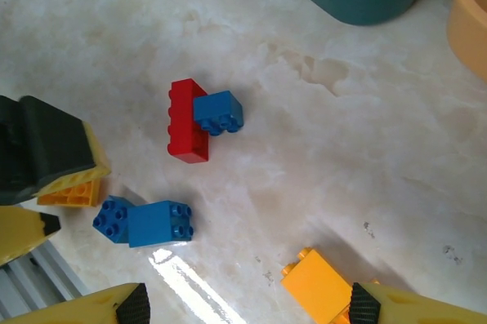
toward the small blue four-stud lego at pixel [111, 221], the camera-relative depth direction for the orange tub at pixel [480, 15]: farther
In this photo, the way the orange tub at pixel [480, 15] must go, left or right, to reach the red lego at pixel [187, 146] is left.
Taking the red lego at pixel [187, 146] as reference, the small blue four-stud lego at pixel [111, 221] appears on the left side in the photo.
